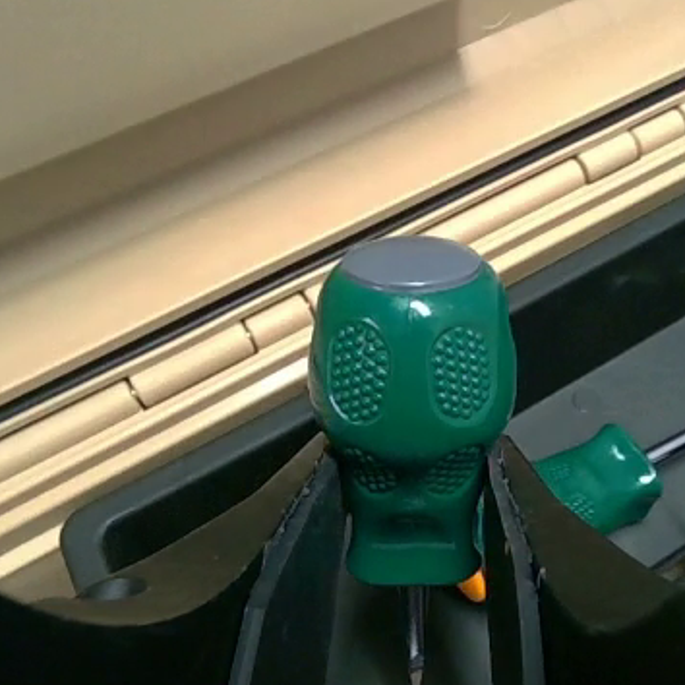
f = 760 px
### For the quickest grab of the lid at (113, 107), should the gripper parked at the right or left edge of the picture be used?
left

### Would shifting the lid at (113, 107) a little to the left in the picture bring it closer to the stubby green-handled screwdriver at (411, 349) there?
no

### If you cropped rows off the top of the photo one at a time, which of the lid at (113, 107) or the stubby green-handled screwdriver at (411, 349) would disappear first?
the lid

